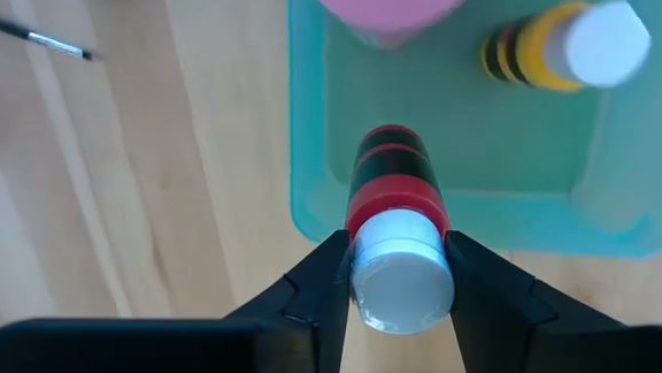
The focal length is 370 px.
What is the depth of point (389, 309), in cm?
9.3
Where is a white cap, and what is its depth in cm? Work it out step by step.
Location: (401, 281)
Edges: (384, 212), (413, 332)
Size in the image = sqrt((413 - 384)^2 + (332 - 212)^2) = 123 px
Real size: about 3.2 cm
Distance from the camera = focal length * real size / size in the image = 370 * 3.2 / 123 = 9.6 cm
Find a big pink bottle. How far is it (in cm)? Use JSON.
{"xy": [389, 4], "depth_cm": 8.7}
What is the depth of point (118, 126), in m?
0.24
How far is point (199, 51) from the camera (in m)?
0.22
